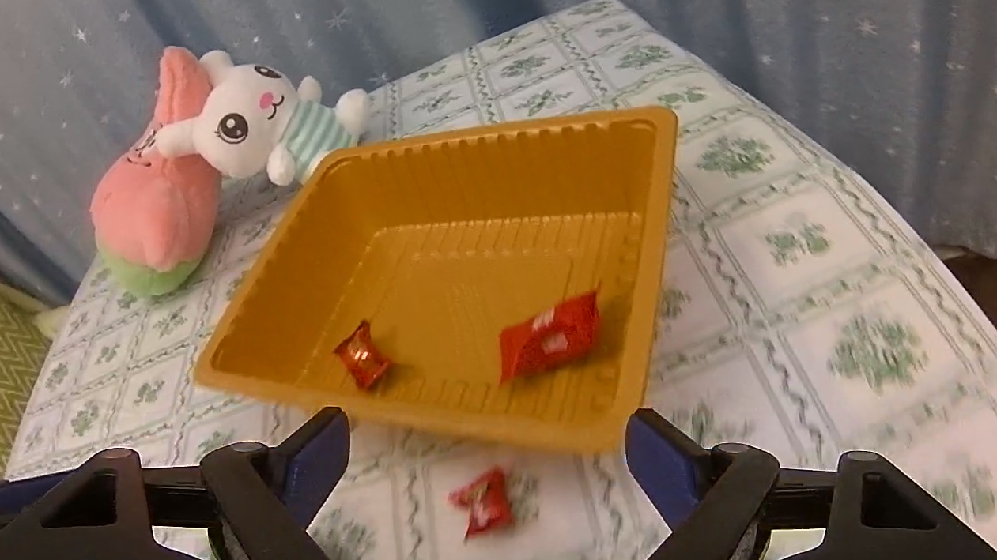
The red snack packet at (553,338) vs the orange tray at (443,238): smaller in real life is the red snack packet.
Toward the orange tray at (443,238), the red snack packet at (553,338) must move in the image in this vertical direction: up.
